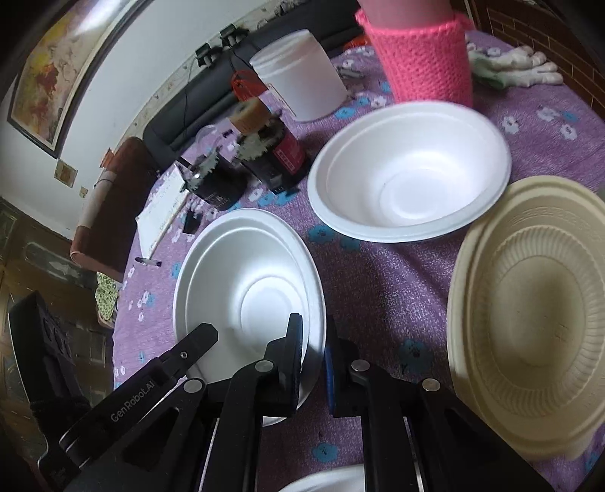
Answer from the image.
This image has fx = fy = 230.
the surface at (x=380, y=217) depth from viewpoint: 16 centimeters.
depth to the surface at (x=275, y=187): 22 centimeters.
Euclidean distance the surface at (x=380, y=217) to the surface at (x=271, y=98): 34 centimeters.
estimated depth of the surface at (x=369, y=223): 15 centimeters.
3D dist the surface at (x=360, y=259) to the surface at (x=348, y=307): 3 centimeters.
